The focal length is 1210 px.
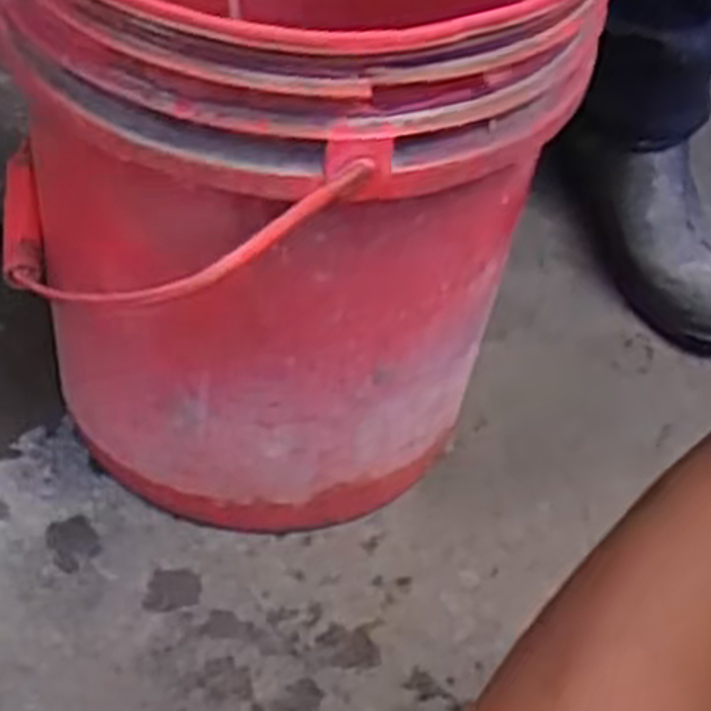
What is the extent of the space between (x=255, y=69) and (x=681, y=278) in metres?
0.51

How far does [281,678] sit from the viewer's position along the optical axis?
0.69 metres

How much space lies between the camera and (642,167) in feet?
3.07

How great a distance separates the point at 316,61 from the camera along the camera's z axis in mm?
485

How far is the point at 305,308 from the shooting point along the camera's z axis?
60.5 centimetres

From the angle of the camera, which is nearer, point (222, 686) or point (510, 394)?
point (222, 686)

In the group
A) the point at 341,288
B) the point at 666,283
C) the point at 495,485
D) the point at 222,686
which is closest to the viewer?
the point at 341,288

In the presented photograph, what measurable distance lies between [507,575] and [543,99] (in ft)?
1.07

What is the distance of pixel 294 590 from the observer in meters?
0.73

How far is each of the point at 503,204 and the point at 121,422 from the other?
0.27 metres

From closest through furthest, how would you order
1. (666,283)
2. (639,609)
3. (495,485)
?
(639,609), (495,485), (666,283)

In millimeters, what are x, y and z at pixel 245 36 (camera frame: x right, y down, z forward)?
(-44, -128, 479)

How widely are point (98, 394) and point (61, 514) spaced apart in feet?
0.27

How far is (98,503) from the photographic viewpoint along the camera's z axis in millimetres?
763

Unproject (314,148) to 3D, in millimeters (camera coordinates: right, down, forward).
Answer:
(-17, -89, 514)

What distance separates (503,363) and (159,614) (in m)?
0.31

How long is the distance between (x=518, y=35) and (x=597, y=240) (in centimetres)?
53.8

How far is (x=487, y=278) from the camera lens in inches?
26.54

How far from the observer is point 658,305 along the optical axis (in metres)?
0.92

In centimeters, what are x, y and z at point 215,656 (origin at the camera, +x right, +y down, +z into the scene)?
(-8.0, 17.1, 70.0)

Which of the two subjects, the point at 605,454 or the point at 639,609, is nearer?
the point at 639,609

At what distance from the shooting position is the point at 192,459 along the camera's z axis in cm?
70.1

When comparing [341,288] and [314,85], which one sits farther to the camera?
[341,288]
